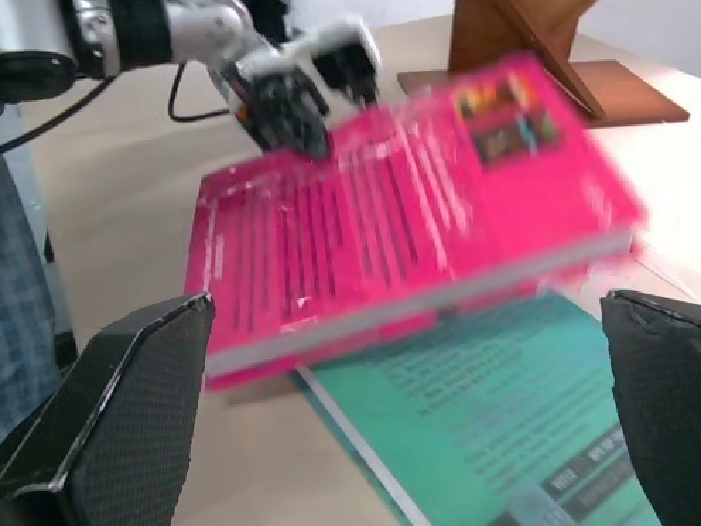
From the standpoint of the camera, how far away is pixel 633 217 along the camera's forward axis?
27.0cm

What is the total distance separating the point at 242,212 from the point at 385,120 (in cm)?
11.2

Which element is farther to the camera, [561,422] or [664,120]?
[664,120]

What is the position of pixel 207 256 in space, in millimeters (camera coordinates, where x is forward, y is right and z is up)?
(340, -87, 4)

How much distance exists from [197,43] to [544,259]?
289 mm

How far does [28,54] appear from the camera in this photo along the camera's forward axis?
341 millimetres

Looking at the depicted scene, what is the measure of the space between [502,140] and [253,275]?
16.3 centimetres

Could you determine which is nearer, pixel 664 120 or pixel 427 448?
pixel 427 448

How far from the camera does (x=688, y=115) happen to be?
58.1 cm

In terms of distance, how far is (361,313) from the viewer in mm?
283

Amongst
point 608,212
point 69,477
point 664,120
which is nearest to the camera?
point 69,477

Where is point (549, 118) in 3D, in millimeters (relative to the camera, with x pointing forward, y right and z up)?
(323, 115, 84)

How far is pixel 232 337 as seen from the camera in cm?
28.7

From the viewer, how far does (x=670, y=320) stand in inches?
3.13

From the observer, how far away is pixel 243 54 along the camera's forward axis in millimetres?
407

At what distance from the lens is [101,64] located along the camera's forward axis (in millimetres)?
381

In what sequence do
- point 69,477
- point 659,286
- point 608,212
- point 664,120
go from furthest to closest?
1. point 664,120
2. point 659,286
3. point 608,212
4. point 69,477

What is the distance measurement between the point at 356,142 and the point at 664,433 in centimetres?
31.0

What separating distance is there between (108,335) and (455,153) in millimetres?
280

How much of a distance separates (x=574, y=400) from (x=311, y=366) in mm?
145

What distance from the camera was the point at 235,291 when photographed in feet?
1.02

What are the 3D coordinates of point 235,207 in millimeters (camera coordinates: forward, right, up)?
(366, -75, 37)
